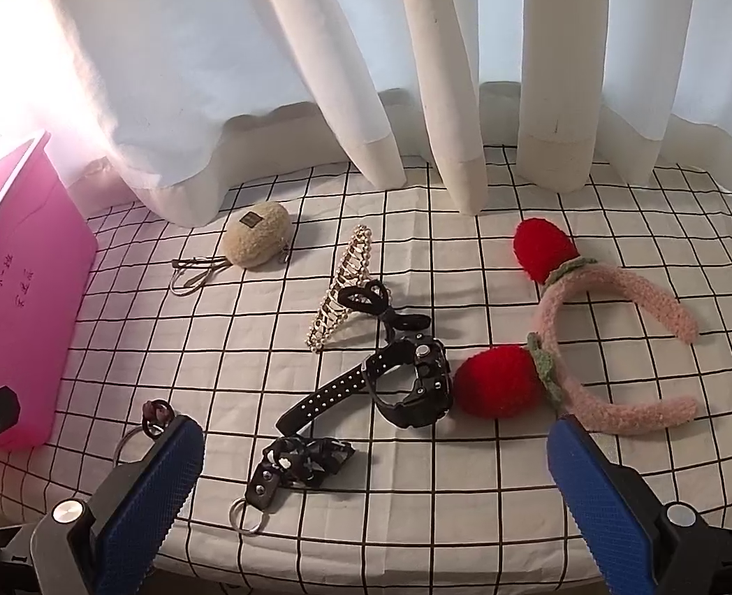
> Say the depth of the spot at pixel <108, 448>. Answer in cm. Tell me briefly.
The camera is 33.6 centimetres from the spot at pixel <108, 448>.
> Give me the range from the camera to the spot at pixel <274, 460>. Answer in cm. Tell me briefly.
It's 28.2 centimetres away.
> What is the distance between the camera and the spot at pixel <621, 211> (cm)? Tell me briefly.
The depth is 39.6 centimetres.
